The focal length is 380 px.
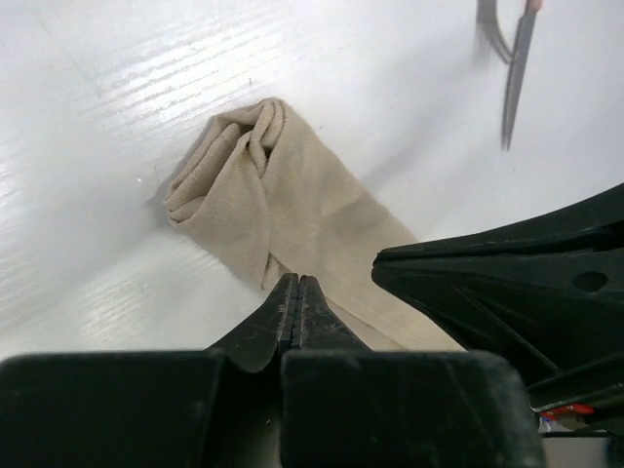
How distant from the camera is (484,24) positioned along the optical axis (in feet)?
0.979

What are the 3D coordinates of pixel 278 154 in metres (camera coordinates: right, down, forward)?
(-0.018, -0.041, 0.184)

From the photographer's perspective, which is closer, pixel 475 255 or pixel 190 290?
pixel 475 255

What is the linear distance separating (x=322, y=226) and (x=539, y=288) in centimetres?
11.9

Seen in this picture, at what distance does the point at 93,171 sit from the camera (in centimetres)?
16.7

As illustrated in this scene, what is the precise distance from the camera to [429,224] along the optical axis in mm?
310

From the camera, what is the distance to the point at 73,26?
0.153m

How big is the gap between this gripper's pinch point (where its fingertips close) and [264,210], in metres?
0.050

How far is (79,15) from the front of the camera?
0.504 ft

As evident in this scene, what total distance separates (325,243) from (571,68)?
1.180 feet

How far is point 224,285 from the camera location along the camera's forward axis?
0.215 metres

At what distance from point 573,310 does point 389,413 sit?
133 millimetres

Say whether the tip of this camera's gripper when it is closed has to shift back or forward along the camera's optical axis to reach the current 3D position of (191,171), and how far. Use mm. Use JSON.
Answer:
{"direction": "forward", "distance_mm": 34}

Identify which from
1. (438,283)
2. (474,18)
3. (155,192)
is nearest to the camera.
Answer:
(438,283)

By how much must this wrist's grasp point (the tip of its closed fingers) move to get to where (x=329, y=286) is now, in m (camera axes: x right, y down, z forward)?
(0.015, 0.012, 0.085)

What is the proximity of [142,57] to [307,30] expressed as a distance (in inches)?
3.63

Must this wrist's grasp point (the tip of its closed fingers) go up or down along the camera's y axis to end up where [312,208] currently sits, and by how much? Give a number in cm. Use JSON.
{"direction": "up", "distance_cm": 3.3}

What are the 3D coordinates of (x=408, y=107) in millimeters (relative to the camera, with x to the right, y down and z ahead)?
(66, -93, 270)

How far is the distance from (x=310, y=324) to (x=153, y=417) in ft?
0.209

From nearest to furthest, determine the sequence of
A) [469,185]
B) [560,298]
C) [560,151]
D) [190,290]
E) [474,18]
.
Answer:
1. [560,298]
2. [190,290]
3. [474,18]
4. [469,185]
5. [560,151]

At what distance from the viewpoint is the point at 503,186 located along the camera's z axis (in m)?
0.363

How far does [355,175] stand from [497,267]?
0.440ft

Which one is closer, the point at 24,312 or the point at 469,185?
the point at 24,312

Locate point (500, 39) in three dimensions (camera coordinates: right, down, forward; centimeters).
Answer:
(15.5, -16.6, 31.4)

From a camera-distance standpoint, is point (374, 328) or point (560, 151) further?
point (560, 151)

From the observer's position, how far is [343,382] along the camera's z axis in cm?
3.2

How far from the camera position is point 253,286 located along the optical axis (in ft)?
0.742
